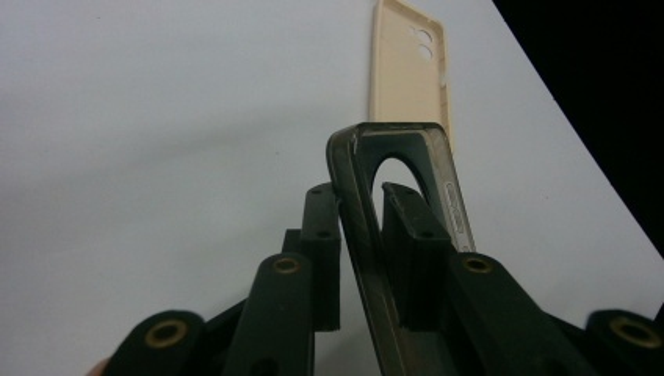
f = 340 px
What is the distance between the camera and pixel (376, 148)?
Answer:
102 millimeters
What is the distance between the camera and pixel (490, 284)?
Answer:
65 millimeters
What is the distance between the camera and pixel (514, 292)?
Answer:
62 millimeters
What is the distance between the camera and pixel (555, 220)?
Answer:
339 millimeters
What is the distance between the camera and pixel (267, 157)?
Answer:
222 millimeters
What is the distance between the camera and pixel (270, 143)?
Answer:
227 millimeters
